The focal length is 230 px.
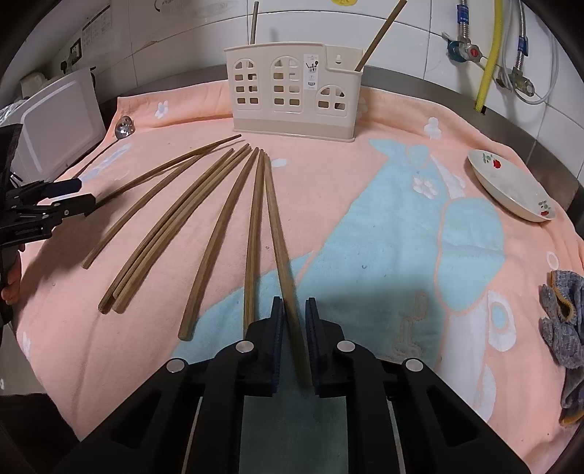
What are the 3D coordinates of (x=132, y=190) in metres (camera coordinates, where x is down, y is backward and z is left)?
(-0.070, -0.219, 0.195)

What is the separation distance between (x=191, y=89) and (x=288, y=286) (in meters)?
0.455

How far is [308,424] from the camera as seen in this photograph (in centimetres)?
8.5

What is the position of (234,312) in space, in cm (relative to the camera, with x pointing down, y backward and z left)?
(3.8, -12.7, 3.4)

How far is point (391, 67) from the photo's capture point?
27.2 centimetres

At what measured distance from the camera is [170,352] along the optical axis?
10.7 centimetres

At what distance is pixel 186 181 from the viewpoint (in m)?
0.223

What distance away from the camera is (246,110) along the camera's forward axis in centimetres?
28.7

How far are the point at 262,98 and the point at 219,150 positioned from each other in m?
0.098

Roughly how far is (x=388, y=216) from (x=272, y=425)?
0.179m

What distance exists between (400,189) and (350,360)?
20.0 centimetres

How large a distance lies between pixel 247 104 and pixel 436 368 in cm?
37.0

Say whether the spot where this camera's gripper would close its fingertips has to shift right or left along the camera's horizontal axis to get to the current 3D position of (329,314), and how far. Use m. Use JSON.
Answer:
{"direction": "right", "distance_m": 0.021}

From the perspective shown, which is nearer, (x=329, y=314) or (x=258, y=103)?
(x=329, y=314)

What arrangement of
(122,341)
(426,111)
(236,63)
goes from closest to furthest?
(122,341), (236,63), (426,111)

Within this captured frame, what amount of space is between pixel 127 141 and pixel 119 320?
46.2cm

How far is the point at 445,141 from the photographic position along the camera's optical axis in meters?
0.303

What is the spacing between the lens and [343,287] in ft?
0.456

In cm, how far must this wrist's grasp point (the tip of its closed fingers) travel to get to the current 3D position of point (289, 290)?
1.3

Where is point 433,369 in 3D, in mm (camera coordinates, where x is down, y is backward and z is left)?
(71, -98, -83)

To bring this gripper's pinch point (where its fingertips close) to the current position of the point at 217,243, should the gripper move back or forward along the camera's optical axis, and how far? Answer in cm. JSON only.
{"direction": "forward", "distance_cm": 3.3}

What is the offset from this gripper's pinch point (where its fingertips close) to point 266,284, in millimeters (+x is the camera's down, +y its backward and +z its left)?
(-14, -11, 17)

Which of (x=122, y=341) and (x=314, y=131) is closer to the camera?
(x=122, y=341)

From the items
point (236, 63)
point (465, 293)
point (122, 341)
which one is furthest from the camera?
point (236, 63)

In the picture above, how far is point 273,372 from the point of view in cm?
6.8

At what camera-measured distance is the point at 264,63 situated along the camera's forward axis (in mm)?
221
